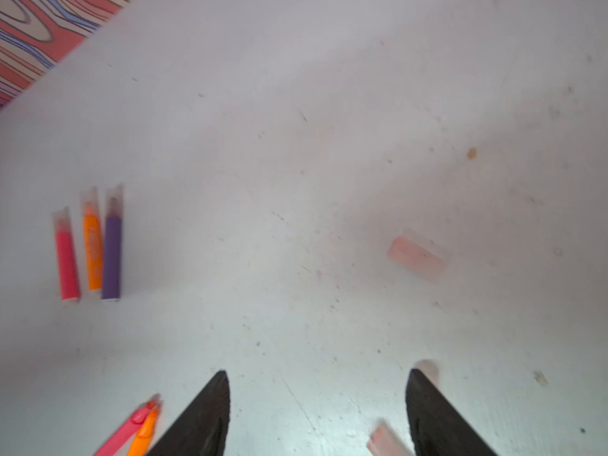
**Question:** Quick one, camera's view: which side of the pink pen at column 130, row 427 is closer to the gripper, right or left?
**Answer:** right

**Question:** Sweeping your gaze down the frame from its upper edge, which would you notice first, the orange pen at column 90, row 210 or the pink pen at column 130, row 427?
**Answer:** the orange pen

